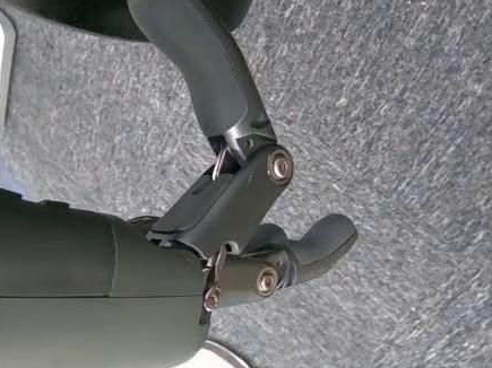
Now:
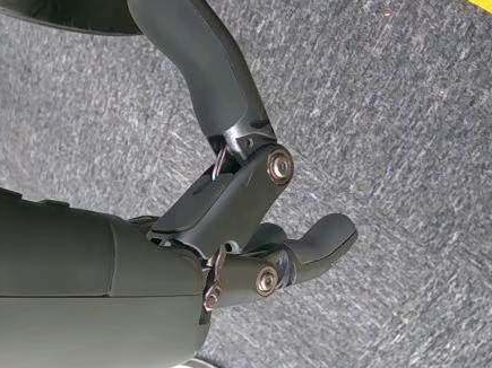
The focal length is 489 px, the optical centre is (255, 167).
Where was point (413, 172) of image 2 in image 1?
[441, 167]
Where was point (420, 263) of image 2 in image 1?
[442, 260]
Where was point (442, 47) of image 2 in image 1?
[480, 40]
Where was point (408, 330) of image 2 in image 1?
[426, 326]
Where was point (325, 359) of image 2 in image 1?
[339, 349]
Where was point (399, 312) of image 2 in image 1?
[418, 307]
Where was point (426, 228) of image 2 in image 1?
[451, 225]
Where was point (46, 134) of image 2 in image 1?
[67, 111]
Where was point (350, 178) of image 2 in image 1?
[374, 171]
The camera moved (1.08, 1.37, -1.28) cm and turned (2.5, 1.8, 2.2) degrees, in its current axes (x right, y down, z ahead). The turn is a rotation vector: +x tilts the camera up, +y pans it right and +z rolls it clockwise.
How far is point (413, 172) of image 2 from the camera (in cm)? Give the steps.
In image 1: (441, 167)
Lens distortion: small
With the camera's turn undone = (441, 167) rotated by (-2.5, -1.8, -2.2) degrees = (424, 181)
Parallax in x = 424 - 413 = 11 px
Pixels from centre = 424 - 255 = 169 px
Depth = (focal length * move right - pixels from centre * move ahead) / parallax = (489 * 1.08 - 169 * (-1.28)) / 11 = (528.12 - (-216.32)) / 11 = 744.44 / 11 = 67.7 cm
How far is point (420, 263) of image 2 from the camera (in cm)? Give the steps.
In image 1: (442, 260)
Lens distortion: small
With the camera's turn undone = (442, 260) rotated by (-2.5, -1.8, -2.2) degrees = (430, 274)
Parallax in y = 274 - 263 = 11 px
Pixels from centre = 274 - 167 = 107 px
Depth = (focal length * move down - pixels from centre * move ahead) / parallax = (489 * 1.37 - 107 * (-1.28)) / 11 = (669.93 - (-136.96)) / 11 = 806.89 / 11 = 73.4 cm
